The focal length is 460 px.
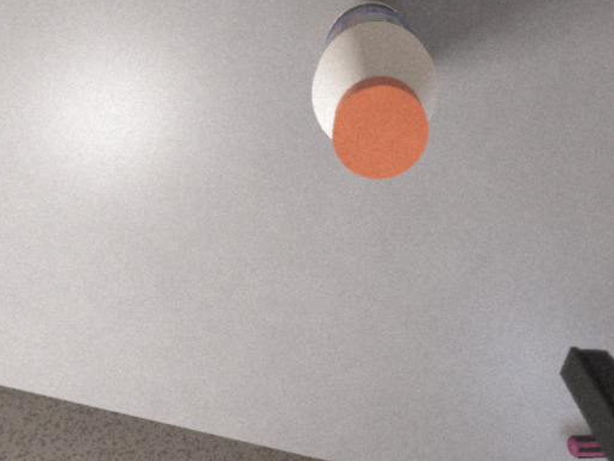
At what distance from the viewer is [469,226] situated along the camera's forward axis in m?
0.334

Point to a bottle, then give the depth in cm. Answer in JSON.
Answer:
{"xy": [375, 105], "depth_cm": 13.9}

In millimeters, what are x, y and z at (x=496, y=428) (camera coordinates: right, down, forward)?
(189, 196, 445)

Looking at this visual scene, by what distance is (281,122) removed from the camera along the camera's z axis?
0.307 m

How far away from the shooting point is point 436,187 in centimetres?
32.1

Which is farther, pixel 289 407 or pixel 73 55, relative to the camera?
pixel 289 407

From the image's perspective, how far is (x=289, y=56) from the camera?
286mm

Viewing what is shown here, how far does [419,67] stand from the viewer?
0.165 meters

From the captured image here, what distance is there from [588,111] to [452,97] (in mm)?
85

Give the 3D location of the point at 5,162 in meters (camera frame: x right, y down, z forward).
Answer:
(-0.222, -0.050, 0.342)

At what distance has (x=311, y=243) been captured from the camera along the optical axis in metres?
0.354

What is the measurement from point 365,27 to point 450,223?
19.5 centimetres

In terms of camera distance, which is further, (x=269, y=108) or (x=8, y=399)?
(x=8, y=399)

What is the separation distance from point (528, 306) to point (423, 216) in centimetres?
12.4

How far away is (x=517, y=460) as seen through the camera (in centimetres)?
46.8

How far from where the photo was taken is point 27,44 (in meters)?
0.297

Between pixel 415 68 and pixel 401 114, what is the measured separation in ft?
0.110
